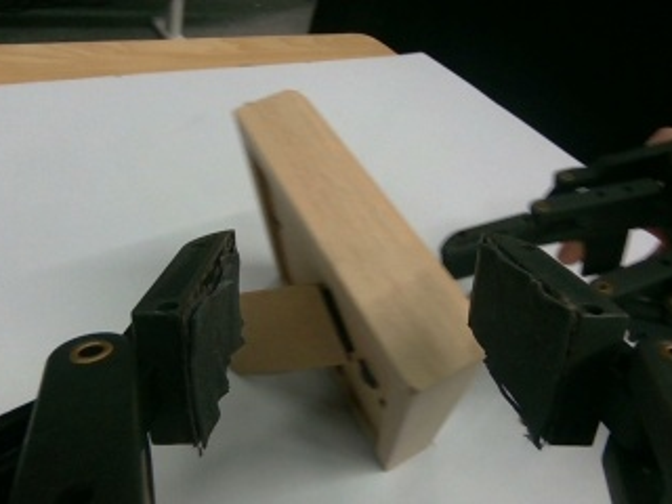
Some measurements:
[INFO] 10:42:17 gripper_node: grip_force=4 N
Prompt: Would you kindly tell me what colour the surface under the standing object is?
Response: The surface under the standing object is white.

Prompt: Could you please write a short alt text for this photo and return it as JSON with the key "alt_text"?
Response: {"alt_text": "A light wooden frame-like object propped upright on a table, seen between the jaws of a gripper."}

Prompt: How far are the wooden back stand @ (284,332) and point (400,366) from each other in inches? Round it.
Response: ~3 inches.

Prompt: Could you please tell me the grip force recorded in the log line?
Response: The recorded grip force is 4 N.

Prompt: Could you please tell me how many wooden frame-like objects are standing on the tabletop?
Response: There is one wooden frame-like object standing on the tabletop.

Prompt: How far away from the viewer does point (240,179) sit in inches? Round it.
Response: ~12 inches.

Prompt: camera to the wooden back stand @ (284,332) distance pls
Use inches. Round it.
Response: ~7 inches.

